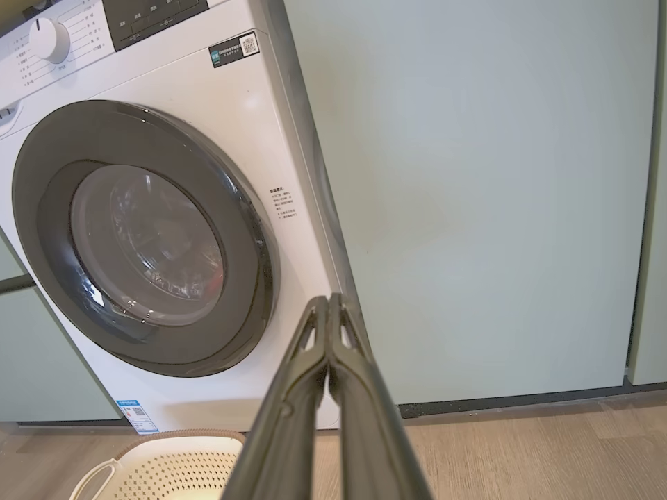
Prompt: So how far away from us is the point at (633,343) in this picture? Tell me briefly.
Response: The camera is 54.1 centimetres from the point at (633,343).

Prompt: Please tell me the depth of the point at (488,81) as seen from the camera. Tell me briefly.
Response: I'd say 41.9 centimetres.

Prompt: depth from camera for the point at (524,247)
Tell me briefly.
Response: It's about 49.7 centimetres away.

